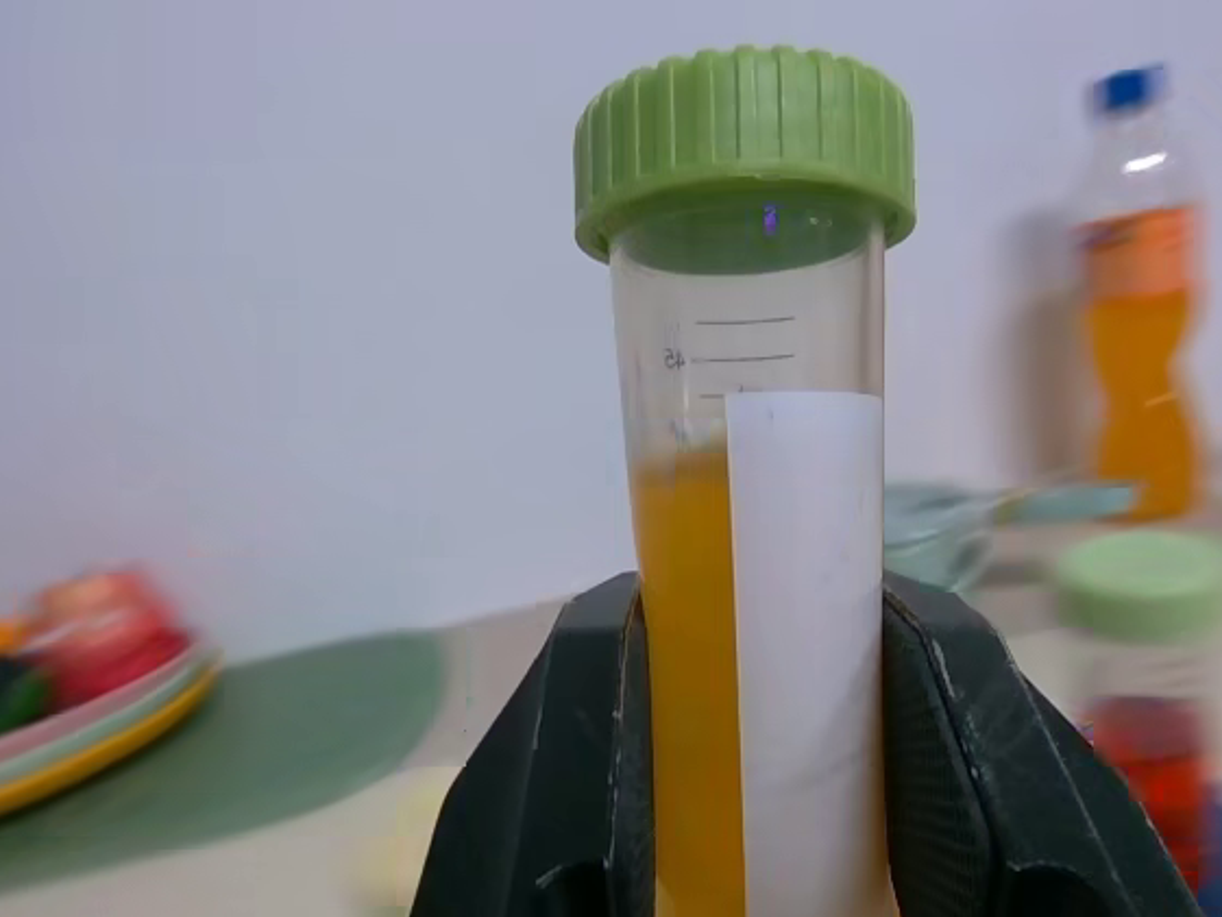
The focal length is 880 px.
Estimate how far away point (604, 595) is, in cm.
9.3
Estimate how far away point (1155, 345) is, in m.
0.52
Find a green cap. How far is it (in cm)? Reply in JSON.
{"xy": [715, 120], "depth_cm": 7.2}
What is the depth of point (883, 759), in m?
0.08
